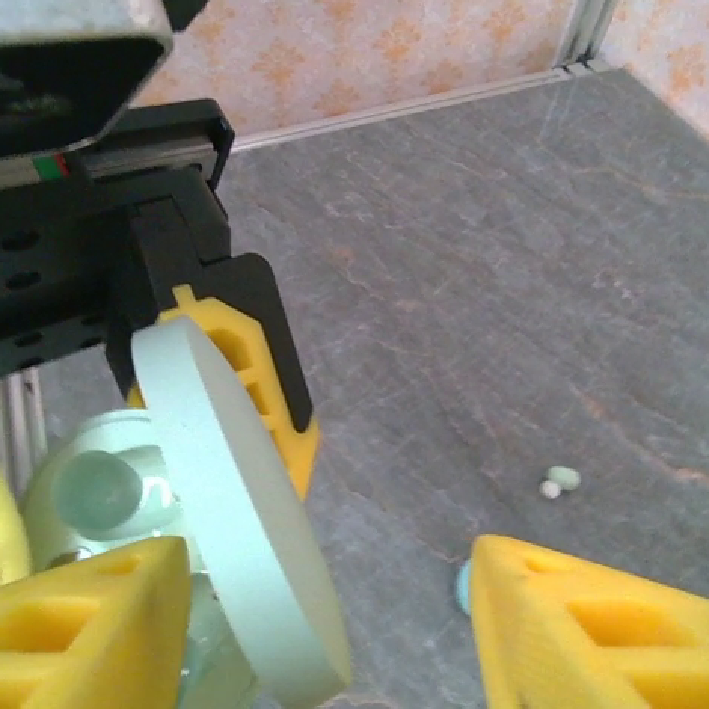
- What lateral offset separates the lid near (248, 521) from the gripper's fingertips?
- 1.0 centimetres left.
